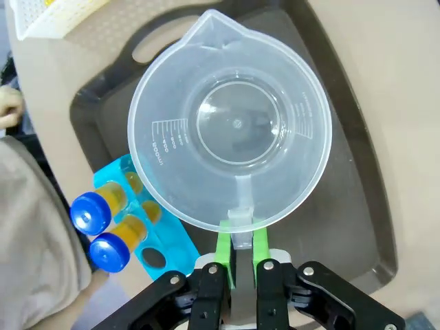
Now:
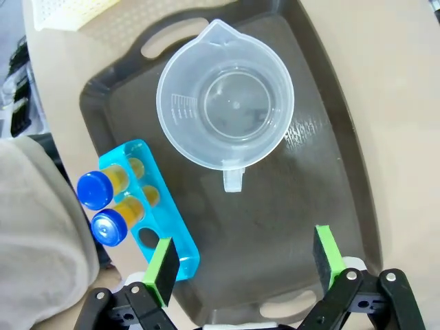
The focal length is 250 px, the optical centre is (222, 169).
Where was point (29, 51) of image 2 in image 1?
[15, 62]
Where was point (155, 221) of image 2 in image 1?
[159, 238]
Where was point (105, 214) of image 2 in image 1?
[105, 240]
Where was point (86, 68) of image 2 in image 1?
[75, 77]
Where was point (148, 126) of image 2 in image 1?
hidden
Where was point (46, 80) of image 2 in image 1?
[34, 93]
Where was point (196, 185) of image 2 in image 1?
hidden
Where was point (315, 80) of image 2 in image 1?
[323, 78]
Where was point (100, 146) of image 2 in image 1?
[94, 161]
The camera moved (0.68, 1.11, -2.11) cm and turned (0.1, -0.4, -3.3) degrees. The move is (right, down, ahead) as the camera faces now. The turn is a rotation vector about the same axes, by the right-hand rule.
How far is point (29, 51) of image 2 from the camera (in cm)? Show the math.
Same point in image 1: (15, 62)
Lens distortion: too large to triangulate
Depth ≈ 29.5 cm
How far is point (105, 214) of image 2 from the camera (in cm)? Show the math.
Same point in image 1: (105, 240)
Lens distortion: too large to triangulate
Depth ≈ 20.0 cm
